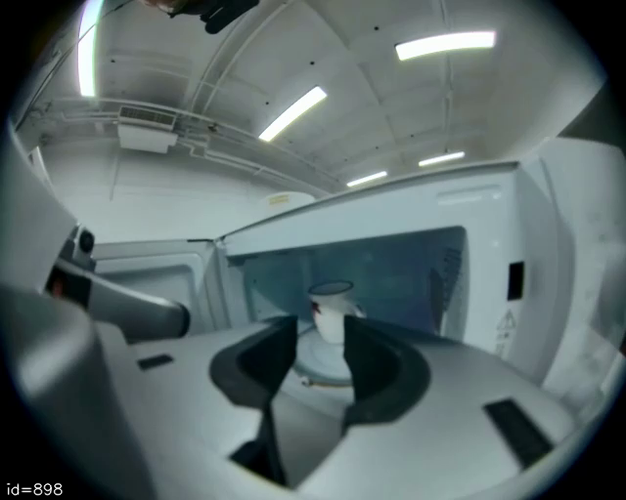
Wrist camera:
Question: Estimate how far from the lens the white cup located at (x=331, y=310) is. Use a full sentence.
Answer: The camera is separated from the white cup located at (x=331, y=310) by 0.21 m.

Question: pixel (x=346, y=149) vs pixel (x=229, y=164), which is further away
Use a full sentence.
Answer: Ranking pixel (x=346, y=149) and pixel (x=229, y=164) by depth, the farther comes out as pixel (x=346, y=149).

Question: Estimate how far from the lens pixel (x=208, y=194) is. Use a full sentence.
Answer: Seen from the camera, pixel (x=208, y=194) lies at a depth of 2.48 m.

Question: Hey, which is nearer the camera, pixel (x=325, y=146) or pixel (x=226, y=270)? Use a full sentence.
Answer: Between pixel (x=325, y=146) and pixel (x=226, y=270), the one closer to the camera is pixel (x=226, y=270).

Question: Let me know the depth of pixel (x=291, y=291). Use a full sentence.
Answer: From the viewpoint of this photo, pixel (x=291, y=291) is 0.35 m away.

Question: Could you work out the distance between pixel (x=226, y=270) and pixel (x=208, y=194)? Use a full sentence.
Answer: The distance of pixel (x=226, y=270) from pixel (x=208, y=194) is about 3.21 m.

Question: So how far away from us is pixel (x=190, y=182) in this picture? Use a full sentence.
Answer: In this image, the depth of pixel (x=190, y=182) is roughly 2.21 m.

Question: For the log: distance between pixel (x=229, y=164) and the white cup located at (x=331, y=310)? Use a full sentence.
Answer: From pixel (x=229, y=164) to the white cup located at (x=331, y=310) it is 3.37 m.

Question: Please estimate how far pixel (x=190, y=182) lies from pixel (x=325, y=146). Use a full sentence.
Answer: The actual distance between pixel (x=190, y=182) and pixel (x=325, y=146) is close to 3.39 m.

